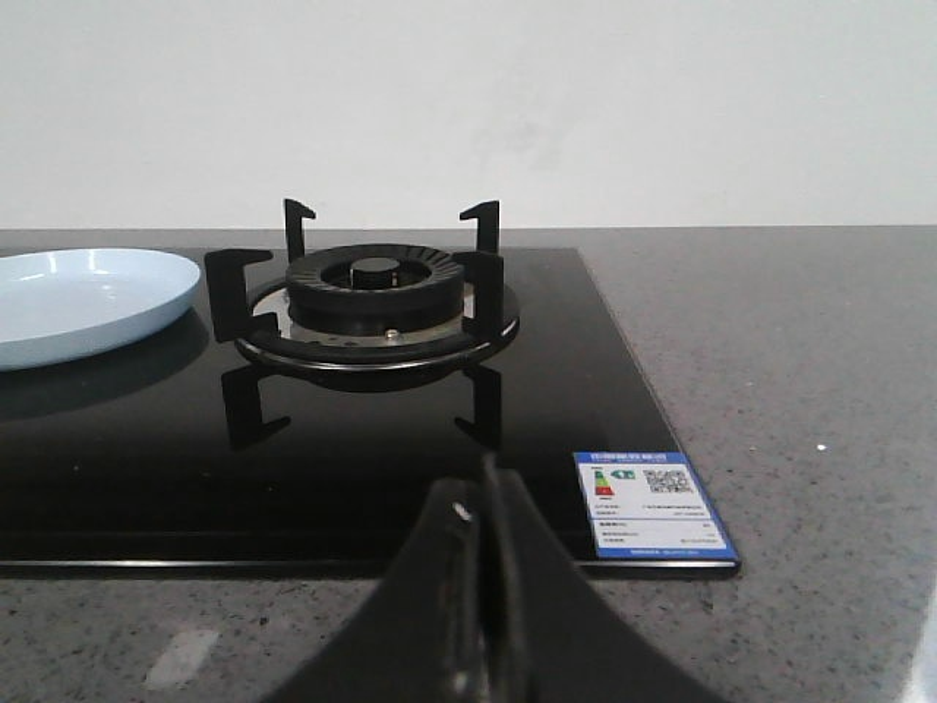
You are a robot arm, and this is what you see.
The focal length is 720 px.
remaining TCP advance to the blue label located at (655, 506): 0.129 m
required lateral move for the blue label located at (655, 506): right
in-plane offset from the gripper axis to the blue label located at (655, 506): right: 0.066 m and down: 0.081 m
